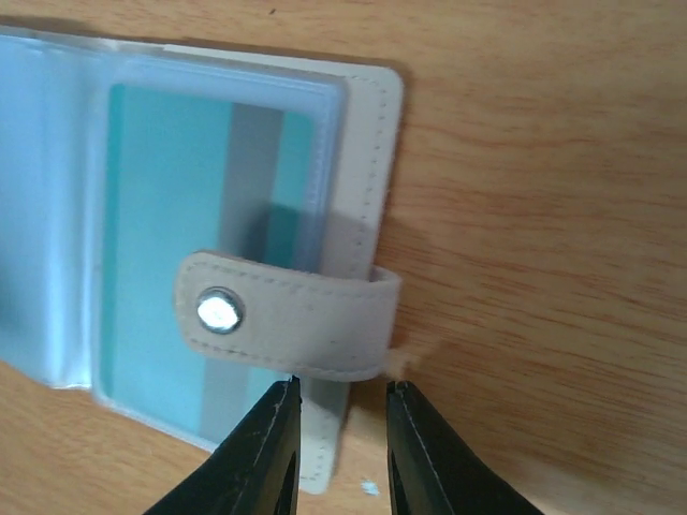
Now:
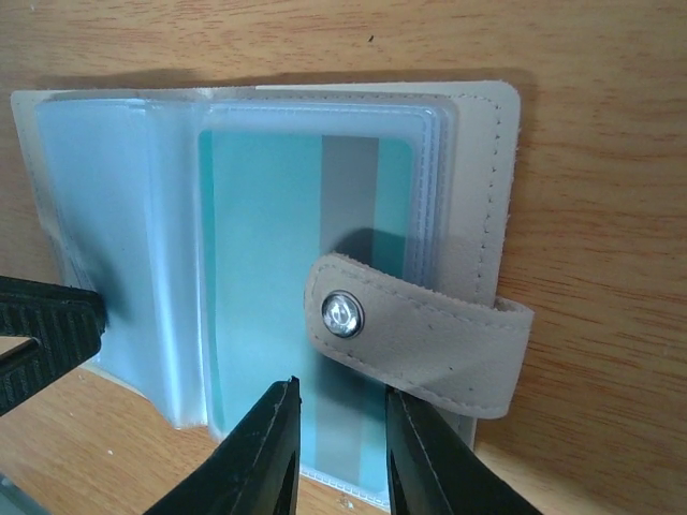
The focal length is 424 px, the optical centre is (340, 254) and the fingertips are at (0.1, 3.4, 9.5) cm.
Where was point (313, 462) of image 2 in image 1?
[198, 430]
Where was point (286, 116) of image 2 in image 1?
[198, 79]
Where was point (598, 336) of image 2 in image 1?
[452, 299]
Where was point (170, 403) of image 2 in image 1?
[48, 367]
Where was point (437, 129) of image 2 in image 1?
[335, 107]
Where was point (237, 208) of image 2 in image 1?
[140, 168]
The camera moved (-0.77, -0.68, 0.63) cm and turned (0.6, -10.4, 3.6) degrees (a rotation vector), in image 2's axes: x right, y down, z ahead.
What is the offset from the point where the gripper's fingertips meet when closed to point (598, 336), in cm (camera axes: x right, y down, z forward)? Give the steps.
Same point in image 1: (452, 299)
Lens distortion: small
With the camera's turn undone = (452, 299) rotated by (-0.6, 10.4, -3.6) degrees = (543, 297)
Shift in x = 543 - 598 = -55 px
Pixels from centre = 543 - 340 = 203 px
Depth = (focal length × move right - pixels from centre × move ahead) / shift = (424 × (-0.77) - 203 × 0.63) / (-55) = (-326.48 - 127.89) / (-55) = -454.37 / (-55) = 8.3 cm
Right of the camera = (x - centre x) × depth / focal length = (598 - 340) × 8.3 / 424 = 5.1 cm
Down from the camera = (y - centre y) × depth / focal length = (336 - 254) × 8.3 / 424 = 1.6 cm
From the fingertips = (right, down, depth) - fingertips = (5.1, 1.6, 8.3) - (0.1, 3.4, 9.5) = (5.0, -1.8, -1.2) cm
Between the fingers? no
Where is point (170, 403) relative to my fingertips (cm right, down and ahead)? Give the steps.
Same point in image 1: (48, 367)
Lens distortion: small
With the camera's turn undone = (48, 367) rotated by (-0.6, 10.4, -3.6) degrees = (156, 375)
Shift in y = 375 - 403 = -28 px
Pixels from centre = 375 - 254 = 121 px
Depth = (focal length × move down - pixels from centre × move ahead) / shift = (424 × (-0.68) - 121 × 0.63) / (-28) = (-288.32 - 76.23) / (-28) = -364.55 / (-28) = 13.0 cm
Right of the camera = (x - centre x) × depth / focal length = (170 - 340) × 13.0 / 424 = -5.2 cm
Down from the camera = (y - centre y) × depth / focal length = (403 - 254) × 13.0 / 424 = 4.6 cm
From the fingertips = (right, down, depth) - fingertips = (-5.2, 4.6, 13.0) - (0.1, 3.4, 9.5) = (-5.3, 1.2, 3.5) cm
Between the fingers? no
